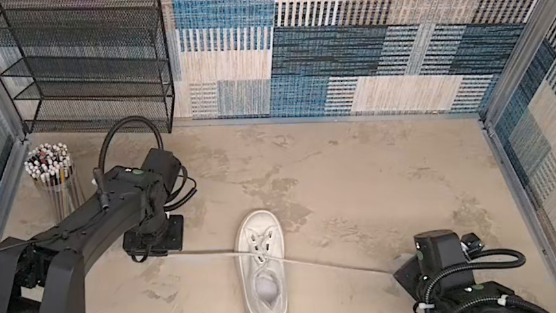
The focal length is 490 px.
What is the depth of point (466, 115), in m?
1.25
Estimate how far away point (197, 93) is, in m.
1.20
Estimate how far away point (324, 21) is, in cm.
106.0
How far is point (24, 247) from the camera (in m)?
0.51
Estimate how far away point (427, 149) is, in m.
1.18
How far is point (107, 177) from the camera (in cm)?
68.4
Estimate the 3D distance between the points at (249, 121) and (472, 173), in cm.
54.2
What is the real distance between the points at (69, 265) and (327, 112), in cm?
89.5
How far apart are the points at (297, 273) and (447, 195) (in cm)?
39.9
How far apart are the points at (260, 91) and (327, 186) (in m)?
0.29
